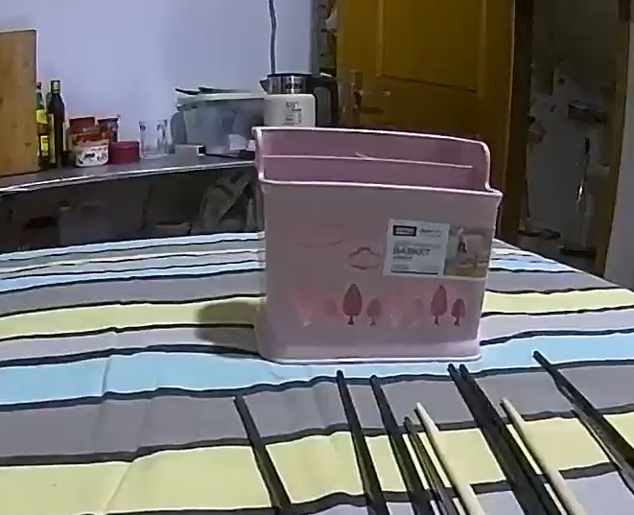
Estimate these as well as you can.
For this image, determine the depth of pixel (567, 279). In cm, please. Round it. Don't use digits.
Fifty-seven centimetres
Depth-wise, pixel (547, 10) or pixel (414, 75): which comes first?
Pixel (414, 75)
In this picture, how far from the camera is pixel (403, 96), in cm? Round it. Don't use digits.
One hundred ninety centimetres
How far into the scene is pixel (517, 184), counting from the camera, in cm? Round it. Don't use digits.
Three hundred sixty-four centimetres
